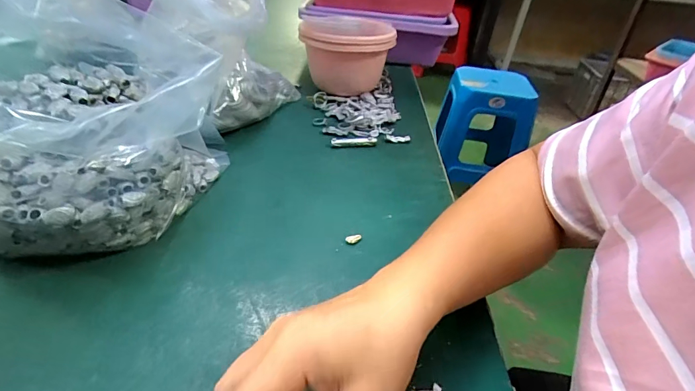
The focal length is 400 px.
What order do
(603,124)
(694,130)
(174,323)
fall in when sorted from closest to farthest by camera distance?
1. (694,130)
2. (603,124)
3. (174,323)

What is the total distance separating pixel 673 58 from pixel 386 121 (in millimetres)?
1172

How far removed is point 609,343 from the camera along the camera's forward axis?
0.207 m

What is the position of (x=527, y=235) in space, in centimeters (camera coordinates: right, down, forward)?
(12.8, 2.8, 28.2)

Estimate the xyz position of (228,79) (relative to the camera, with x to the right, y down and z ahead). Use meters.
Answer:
(-0.142, -0.138, 0.477)

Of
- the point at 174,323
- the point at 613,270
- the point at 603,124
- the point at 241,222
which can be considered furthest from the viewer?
the point at 241,222

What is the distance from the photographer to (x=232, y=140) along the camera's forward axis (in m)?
0.518

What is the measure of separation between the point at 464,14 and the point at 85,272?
2.179 m

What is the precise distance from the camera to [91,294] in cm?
31.2

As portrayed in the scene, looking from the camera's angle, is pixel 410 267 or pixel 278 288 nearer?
pixel 410 267

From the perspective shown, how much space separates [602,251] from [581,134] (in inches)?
3.48

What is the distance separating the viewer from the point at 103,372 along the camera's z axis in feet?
0.868

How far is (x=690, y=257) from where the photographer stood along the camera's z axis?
0.176 metres

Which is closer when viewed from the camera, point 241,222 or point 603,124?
point 603,124

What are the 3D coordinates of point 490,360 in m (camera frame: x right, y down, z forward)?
(0.102, 0.118, 0.285)

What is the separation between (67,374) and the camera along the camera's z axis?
0.260 m

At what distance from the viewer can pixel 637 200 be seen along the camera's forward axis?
0.214m

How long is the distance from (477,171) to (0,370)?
150.6cm

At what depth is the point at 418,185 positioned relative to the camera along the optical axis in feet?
1.536

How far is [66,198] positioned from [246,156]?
0.713ft

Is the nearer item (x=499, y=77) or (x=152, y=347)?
(x=152, y=347)

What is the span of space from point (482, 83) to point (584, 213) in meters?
1.203

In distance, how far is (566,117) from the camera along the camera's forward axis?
252.2 cm
